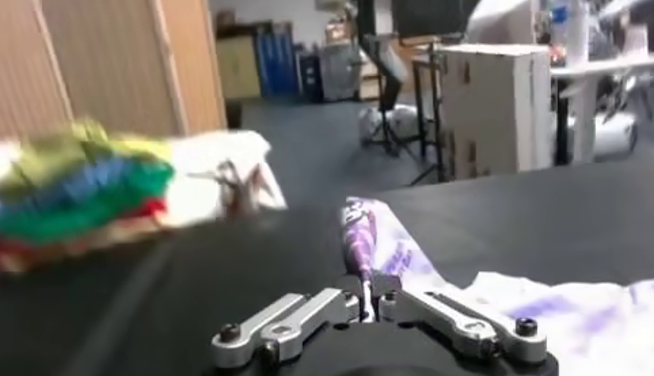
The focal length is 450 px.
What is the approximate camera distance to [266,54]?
7889mm

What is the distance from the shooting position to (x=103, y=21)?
191.8cm

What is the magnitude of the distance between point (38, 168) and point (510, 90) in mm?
1180

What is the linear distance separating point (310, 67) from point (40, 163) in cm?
643.5

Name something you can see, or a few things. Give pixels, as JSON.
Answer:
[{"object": "lavender T-shirt", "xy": [358, 234]}]

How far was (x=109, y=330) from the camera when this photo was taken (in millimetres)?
415

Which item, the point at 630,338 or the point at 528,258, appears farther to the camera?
the point at 528,258

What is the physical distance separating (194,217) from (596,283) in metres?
0.506

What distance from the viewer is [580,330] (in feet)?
1.032

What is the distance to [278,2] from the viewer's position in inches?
298.13

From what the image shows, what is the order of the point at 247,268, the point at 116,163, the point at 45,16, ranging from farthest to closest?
the point at 45,16
the point at 116,163
the point at 247,268

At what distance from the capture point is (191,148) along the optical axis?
1046mm

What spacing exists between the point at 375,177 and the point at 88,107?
1775 millimetres

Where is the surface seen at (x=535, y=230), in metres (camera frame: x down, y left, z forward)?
(0.044, -0.220, 0.461)

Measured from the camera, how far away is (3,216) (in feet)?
2.002

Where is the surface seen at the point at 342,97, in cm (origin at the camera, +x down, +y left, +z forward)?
(-129.5, -22.9, 632.4)

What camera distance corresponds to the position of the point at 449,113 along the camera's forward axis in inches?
73.95

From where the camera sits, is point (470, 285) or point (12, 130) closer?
point (470, 285)
